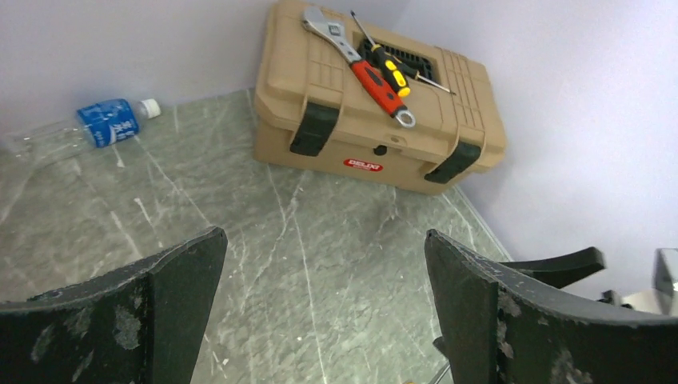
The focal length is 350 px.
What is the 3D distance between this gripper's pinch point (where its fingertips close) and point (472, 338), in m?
0.073

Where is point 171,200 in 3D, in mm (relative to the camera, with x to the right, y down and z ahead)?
(-274, 10, 566)

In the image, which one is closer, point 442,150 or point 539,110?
point 442,150

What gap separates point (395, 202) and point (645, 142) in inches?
16.73

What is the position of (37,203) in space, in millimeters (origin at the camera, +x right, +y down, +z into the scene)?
(-438, 14, 496)

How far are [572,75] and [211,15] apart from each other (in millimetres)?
613

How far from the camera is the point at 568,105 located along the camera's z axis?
2.005ft

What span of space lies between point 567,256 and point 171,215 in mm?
537

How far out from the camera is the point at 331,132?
0.526 meters

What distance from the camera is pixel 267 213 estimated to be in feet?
2.020

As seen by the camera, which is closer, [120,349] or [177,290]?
[120,349]

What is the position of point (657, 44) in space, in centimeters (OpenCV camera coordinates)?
(46.3, -21.7, 49.6)

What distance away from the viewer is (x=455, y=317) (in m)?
0.110

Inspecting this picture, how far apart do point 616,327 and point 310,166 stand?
62.9 centimetres

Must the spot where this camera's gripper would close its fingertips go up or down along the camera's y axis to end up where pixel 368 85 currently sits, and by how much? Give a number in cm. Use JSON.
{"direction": "up", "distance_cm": 18.2}

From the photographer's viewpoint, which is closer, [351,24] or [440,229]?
[351,24]

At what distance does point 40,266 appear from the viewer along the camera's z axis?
46.4 cm

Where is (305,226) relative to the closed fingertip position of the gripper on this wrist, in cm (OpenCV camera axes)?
(-5.3, 4.0, 48.1)

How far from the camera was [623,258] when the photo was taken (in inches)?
24.79

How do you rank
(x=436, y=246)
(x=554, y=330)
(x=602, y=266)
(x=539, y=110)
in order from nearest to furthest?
(x=554, y=330) < (x=436, y=246) < (x=602, y=266) < (x=539, y=110)

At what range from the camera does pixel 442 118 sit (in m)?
0.564

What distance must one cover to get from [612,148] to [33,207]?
0.917 metres

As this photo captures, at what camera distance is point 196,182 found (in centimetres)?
59.6

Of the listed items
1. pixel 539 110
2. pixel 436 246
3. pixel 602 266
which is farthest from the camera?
pixel 539 110

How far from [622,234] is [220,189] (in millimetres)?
725

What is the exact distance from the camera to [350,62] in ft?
1.739

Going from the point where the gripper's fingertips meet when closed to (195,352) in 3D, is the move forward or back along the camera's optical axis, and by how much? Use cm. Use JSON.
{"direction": "back", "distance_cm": 2.8}
